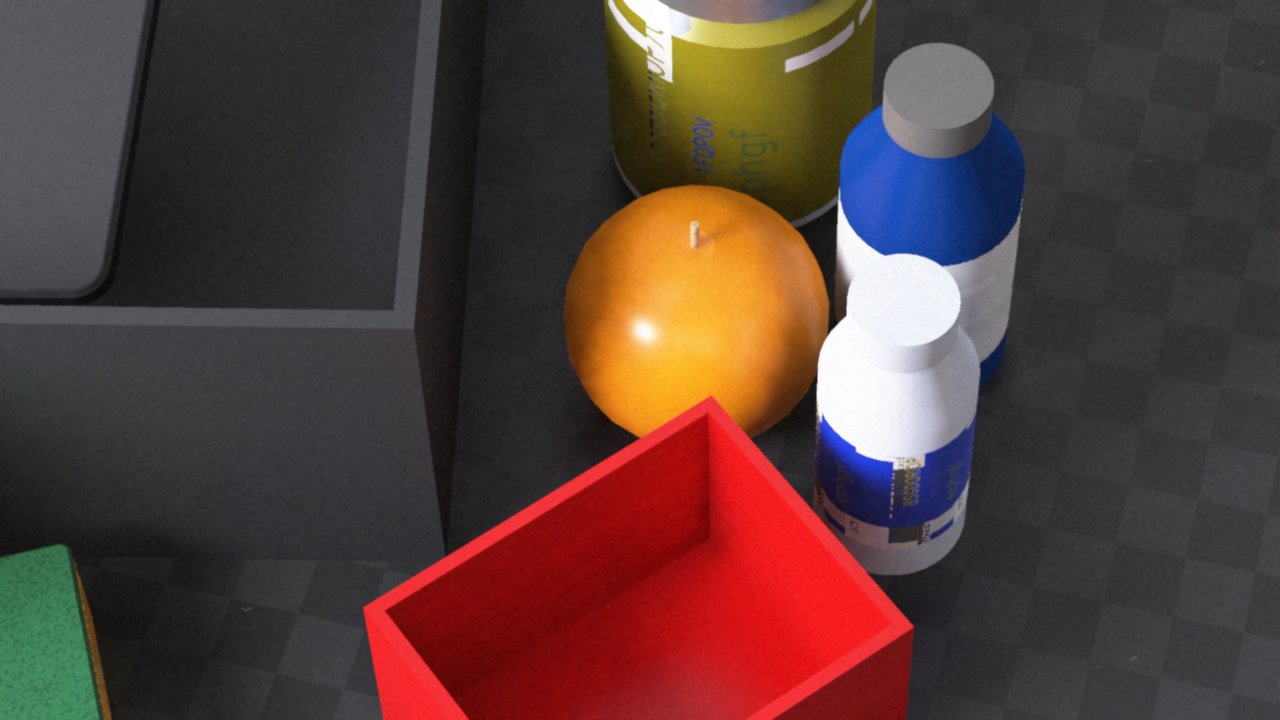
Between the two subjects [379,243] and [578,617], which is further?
[379,243]

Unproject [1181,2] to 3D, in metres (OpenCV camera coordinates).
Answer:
(0.175, -0.115, 1.106)

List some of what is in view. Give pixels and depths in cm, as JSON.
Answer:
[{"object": "bottle", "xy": [936, 188], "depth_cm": 94.5}]

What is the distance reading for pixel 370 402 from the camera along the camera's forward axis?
0.926 m

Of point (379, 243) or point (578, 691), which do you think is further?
point (379, 243)

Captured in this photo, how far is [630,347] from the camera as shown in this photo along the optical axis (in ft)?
3.170

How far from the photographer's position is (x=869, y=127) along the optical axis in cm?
95.8

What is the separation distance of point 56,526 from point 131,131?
116 mm

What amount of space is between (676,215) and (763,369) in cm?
5.1

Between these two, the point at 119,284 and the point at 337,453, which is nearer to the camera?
the point at 337,453

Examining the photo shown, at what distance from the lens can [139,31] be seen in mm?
1008

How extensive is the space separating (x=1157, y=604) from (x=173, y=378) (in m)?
0.288

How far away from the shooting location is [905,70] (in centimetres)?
93.9

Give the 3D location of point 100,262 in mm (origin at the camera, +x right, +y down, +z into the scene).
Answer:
(-154, -28, 979)

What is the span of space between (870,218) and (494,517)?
145mm

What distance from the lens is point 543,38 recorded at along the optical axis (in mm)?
1104

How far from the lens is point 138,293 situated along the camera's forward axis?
104.8cm

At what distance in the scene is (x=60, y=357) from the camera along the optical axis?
2.995ft
